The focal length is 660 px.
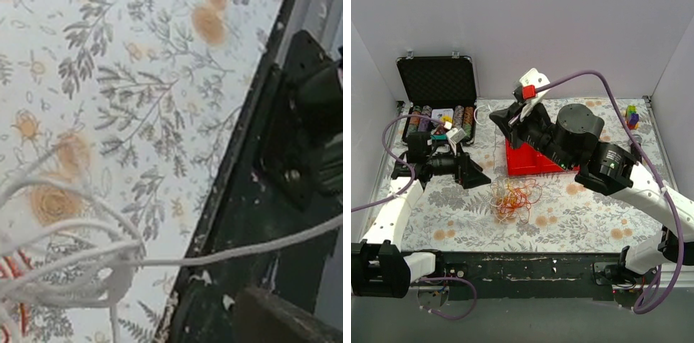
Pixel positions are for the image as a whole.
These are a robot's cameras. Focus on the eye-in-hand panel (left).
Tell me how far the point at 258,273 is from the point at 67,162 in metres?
0.194

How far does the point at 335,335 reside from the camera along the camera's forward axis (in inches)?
4.52

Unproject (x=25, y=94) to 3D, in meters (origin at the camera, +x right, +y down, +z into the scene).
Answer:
(-0.098, -0.052, 0.434)

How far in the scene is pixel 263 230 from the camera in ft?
1.851

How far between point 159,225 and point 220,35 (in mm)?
215

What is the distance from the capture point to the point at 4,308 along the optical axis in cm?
35.5

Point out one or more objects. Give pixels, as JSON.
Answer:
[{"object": "white cable", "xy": [265, 247]}]

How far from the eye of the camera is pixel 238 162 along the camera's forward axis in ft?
1.870

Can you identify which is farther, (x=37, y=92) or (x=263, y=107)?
(x=263, y=107)

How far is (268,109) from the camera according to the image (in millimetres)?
616

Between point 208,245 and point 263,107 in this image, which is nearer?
point 208,245

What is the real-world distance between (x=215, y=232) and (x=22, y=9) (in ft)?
0.733

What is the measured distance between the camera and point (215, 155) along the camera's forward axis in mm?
549

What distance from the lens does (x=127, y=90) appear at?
50.4cm

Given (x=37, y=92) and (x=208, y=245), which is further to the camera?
(x=208, y=245)

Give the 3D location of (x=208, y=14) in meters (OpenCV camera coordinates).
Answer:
(0.031, -0.140, 0.612)

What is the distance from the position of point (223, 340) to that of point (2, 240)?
0.196 meters

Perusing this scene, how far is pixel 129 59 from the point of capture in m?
0.518
